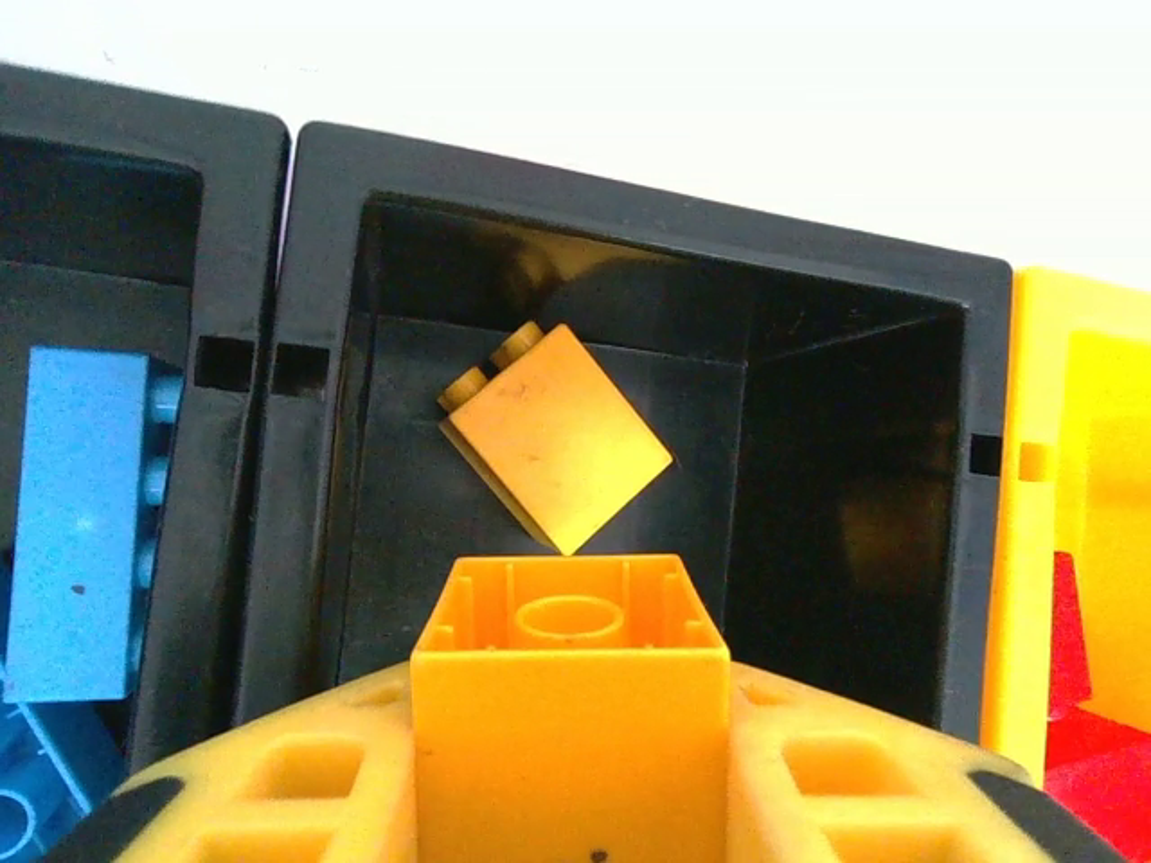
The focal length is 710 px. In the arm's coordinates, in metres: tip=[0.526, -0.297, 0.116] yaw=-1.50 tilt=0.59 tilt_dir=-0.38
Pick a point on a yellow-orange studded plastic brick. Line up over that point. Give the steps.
Yellow-orange studded plastic brick: pixel (572, 711)
Where the gripper would land: (571, 701)
Offset right in the image ≈ -0.007 m
Offset up in the image ≈ 0.006 m
Image right, in the arm's axes = (cos(yaw), sin(yaw)) = (cos(-1.50), sin(-1.50)) = (0.071, -0.997)
Image up, in the arm's axes = (-sin(yaw), cos(yaw)) = (0.997, 0.071)
Move = offset right × image right + offset up × image up = -0.007 × (0.071, -0.997) + 0.006 × (0.997, 0.071) = (0.005, 0.007) m
New position = tip + move = (0.526, -0.297) + (0.005, 0.007) = (0.531, -0.290) m
Distance to move = √(0.005² + 0.007²) = 0.009 m
Lined up to begin with (within 0.02 m)? 0.009 < 0.02, so yes
